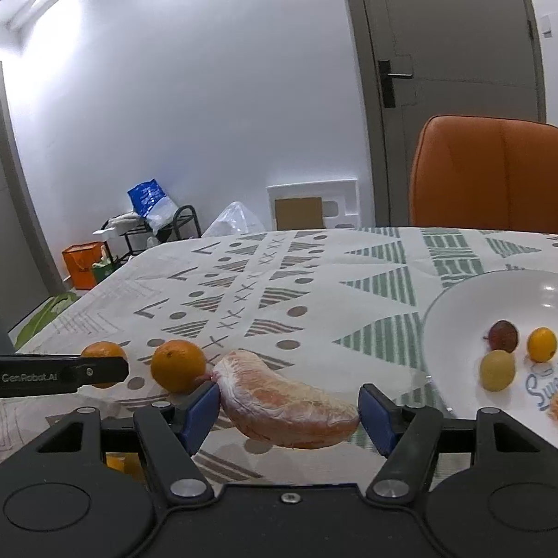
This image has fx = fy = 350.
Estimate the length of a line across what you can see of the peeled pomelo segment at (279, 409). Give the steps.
Physical size ≈ 2.6 cm
Edges: (263, 442), (294, 380)
Size in pixels = √((294 − 263)² + (442 − 380)²) = 69 px
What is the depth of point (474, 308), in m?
0.24
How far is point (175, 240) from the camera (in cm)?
188.8
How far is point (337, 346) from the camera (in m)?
0.26
